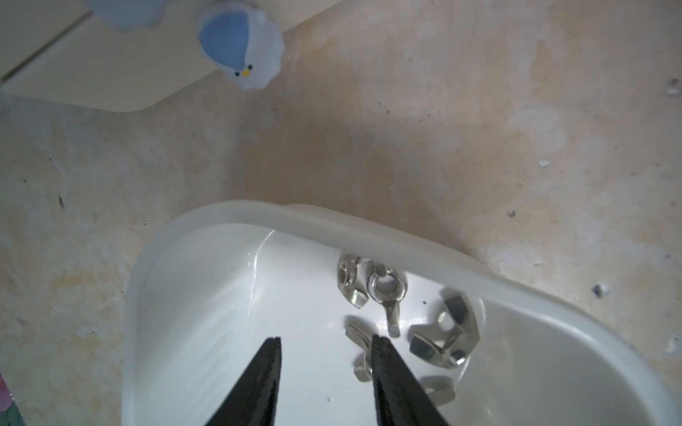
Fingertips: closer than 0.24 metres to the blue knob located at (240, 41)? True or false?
True
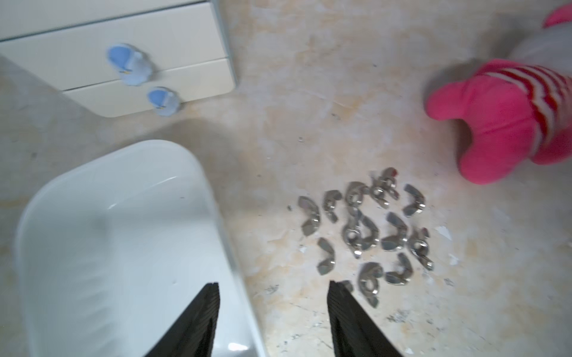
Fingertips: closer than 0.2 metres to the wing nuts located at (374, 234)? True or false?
True
